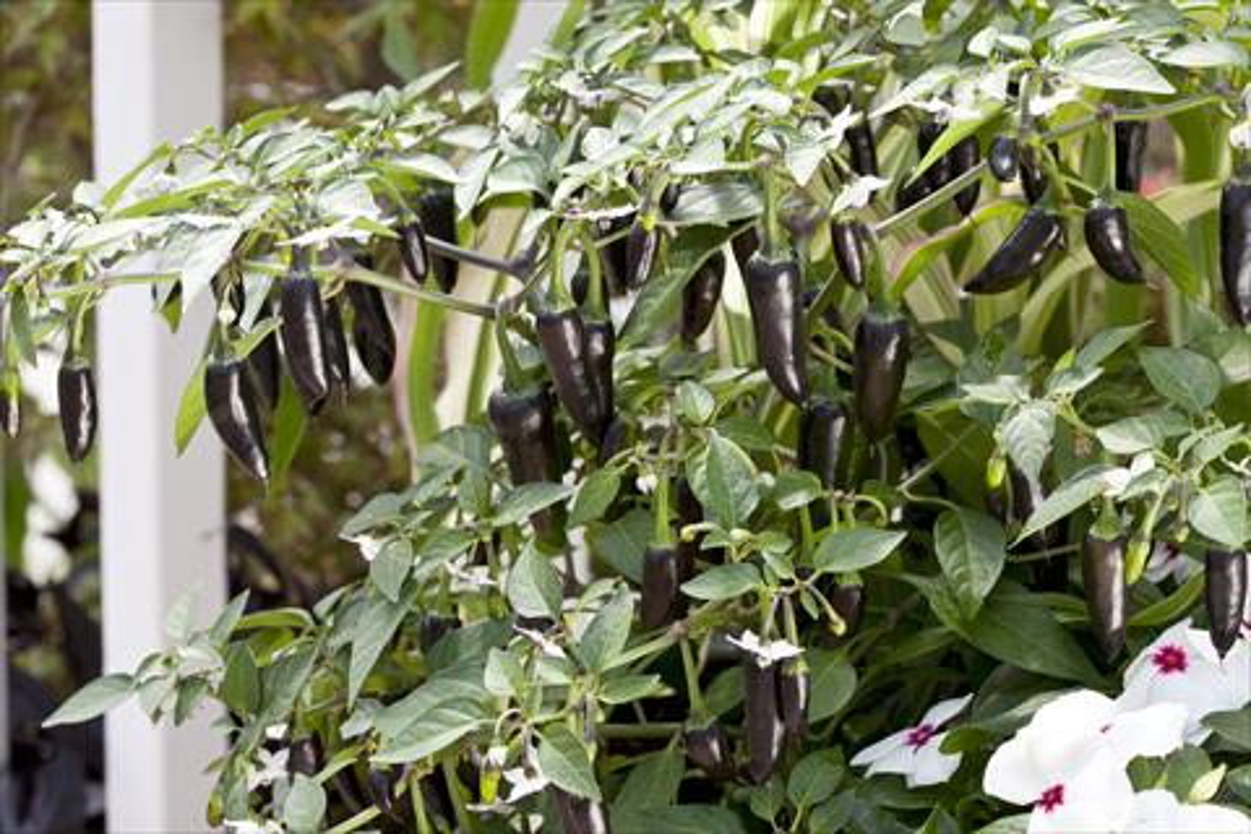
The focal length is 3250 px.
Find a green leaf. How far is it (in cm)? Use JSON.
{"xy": [970, 556], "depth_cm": 130.5}
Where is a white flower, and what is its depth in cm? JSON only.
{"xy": [916, 749], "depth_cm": 134.4}
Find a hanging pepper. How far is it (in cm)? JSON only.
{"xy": [780, 321], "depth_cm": 120.0}
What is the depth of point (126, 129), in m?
1.74
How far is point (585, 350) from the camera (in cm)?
124.0
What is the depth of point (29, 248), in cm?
129.4
